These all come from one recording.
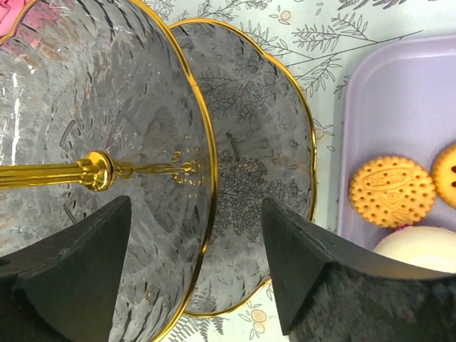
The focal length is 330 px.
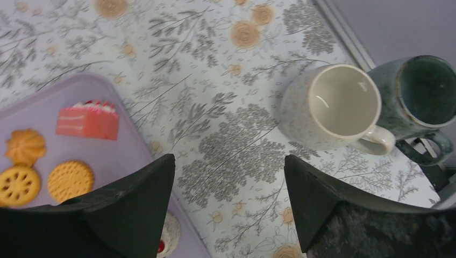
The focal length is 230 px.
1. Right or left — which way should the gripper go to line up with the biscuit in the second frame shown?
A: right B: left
B: left
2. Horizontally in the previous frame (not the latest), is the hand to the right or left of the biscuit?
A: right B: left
B: left
